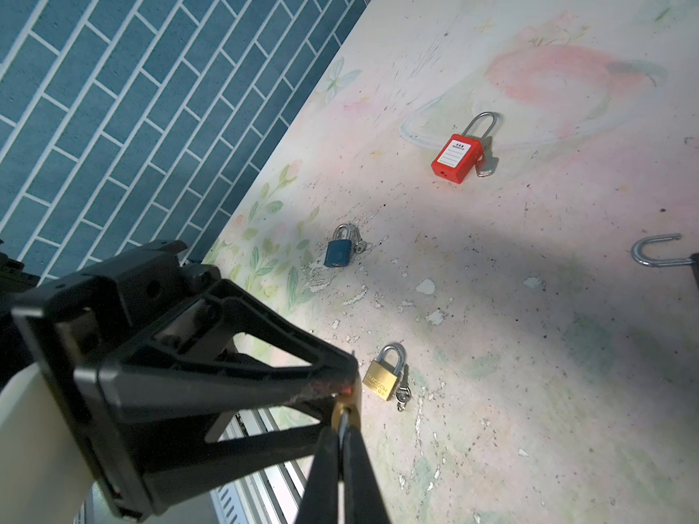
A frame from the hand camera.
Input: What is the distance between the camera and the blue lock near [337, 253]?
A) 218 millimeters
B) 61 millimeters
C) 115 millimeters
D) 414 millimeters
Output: D) 414 millimeters
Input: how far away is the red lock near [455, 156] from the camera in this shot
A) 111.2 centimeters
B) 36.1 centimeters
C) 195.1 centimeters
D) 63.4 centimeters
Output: B) 36.1 centimeters
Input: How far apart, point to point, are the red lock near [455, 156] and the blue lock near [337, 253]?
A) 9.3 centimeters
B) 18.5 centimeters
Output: B) 18.5 centimeters
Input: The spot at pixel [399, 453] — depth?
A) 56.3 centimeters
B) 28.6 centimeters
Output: B) 28.6 centimeters
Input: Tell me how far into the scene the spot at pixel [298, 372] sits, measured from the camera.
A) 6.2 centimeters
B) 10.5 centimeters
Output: B) 10.5 centimeters
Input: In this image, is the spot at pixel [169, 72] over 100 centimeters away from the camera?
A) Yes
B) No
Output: B) No
